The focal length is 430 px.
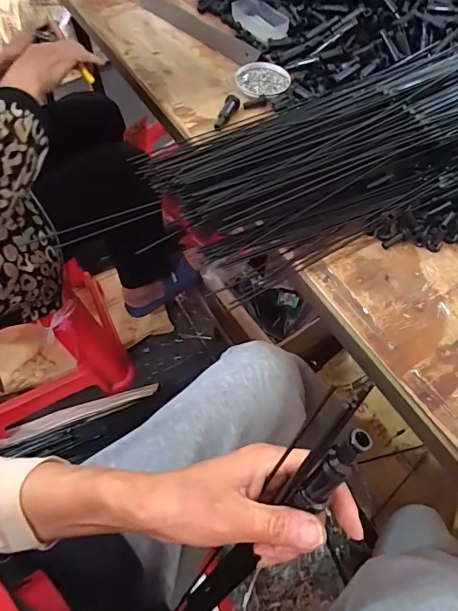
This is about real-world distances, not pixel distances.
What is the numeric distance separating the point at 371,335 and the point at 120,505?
0.287 meters

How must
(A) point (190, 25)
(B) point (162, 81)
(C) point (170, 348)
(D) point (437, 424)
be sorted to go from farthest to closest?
(C) point (170, 348)
(A) point (190, 25)
(B) point (162, 81)
(D) point (437, 424)

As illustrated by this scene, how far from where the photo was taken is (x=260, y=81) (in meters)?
0.689

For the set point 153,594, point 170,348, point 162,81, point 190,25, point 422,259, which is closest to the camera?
point 153,594

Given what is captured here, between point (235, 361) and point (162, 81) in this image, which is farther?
point (162, 81)

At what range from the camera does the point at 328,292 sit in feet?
1.602

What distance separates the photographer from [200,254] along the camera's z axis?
1.157 meters

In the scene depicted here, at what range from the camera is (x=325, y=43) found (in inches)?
27.79

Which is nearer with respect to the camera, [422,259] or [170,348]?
[422,259]

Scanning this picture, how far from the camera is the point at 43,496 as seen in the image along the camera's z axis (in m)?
0.351

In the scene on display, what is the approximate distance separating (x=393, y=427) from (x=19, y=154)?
3.286 feet

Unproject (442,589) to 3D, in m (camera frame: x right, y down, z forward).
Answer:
(0.191, 0.249, 0.389)

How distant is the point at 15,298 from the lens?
2.495 feet

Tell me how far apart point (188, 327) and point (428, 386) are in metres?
0.946

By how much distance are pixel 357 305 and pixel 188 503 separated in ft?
0.931

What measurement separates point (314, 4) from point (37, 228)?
2.077 ft

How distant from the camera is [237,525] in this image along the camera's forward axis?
277 millimetres

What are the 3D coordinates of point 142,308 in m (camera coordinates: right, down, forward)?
(-0.217, 0.000, 1.166)

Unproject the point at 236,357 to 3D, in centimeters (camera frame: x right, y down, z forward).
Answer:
(1.2, 5.9, 52.1)

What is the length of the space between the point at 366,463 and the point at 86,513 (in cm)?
88.6

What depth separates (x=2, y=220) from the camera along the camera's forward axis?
0.526m

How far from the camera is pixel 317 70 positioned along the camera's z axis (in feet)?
2.233

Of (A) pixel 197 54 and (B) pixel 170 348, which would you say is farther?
(B) pixel 170 348
